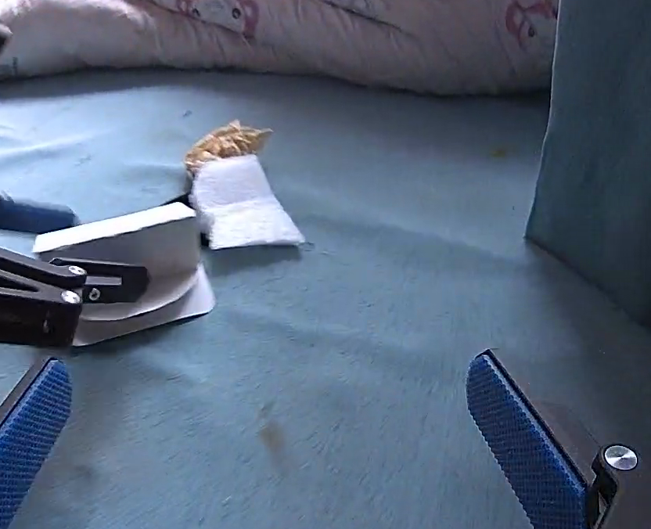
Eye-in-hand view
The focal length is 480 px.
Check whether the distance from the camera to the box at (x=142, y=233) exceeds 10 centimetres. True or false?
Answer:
True
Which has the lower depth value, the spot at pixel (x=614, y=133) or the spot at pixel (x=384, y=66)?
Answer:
The spot at pixel (x=614, y=133)
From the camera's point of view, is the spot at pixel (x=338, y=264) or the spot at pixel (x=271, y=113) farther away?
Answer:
The spot at pixel (x=271, y=113)
